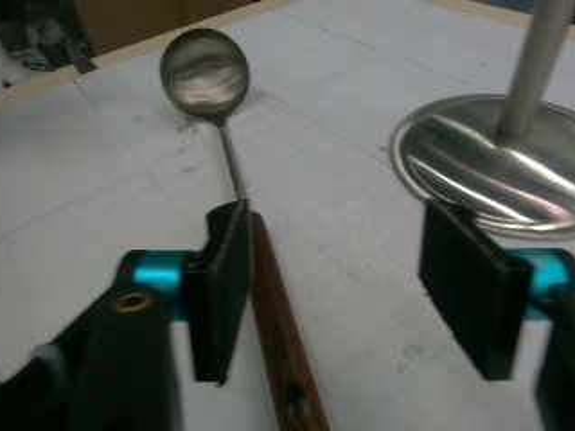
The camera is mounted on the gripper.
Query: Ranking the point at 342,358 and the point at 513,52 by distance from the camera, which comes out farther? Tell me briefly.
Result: the point at 513,52
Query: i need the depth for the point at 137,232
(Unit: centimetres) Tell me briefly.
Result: Roughly 23.9 cm from the viewpoint.
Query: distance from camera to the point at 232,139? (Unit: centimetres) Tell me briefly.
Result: Roughly 30.0 cm from the viewpoint.
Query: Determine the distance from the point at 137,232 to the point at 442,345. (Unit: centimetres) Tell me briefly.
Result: Straight line: 18.0 cm.
